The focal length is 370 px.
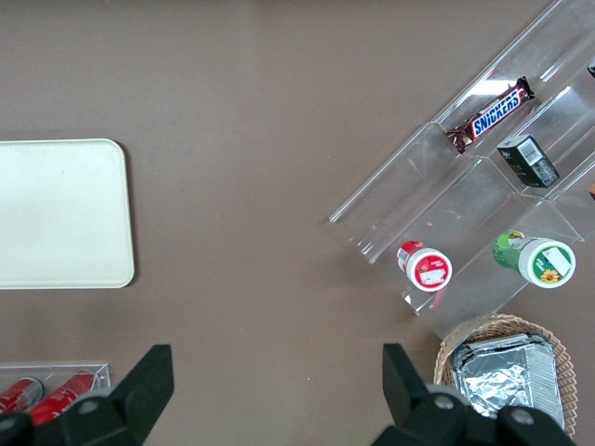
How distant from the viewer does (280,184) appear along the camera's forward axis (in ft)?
2.019

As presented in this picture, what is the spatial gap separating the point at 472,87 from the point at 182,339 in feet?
2.112

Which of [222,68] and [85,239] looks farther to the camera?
[85,239]

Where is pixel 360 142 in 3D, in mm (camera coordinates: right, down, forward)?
(93, -127, 601)

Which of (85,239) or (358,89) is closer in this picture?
(358,89)

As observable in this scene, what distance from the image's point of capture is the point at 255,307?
64.7cm

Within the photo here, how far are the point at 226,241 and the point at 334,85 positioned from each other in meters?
0.312

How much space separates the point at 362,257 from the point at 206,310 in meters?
0.288

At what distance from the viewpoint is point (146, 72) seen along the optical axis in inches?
23.46

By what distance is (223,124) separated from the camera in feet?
1.978

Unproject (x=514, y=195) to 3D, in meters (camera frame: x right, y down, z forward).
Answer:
(0.345, -0.040, 0.605)

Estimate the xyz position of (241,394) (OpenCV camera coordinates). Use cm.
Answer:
(-11.3, 31.8, 67.4)

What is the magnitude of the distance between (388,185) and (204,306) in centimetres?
38.1

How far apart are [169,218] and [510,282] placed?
56.1 centimetres

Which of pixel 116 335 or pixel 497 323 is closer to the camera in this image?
pixel 497 323

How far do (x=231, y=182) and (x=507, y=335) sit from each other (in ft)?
1.673

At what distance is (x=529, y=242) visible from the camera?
16.20 inches

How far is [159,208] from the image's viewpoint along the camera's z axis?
62.8 centimetres

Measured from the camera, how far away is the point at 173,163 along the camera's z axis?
2.023 feet

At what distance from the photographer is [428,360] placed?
660mm

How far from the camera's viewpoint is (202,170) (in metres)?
0.616
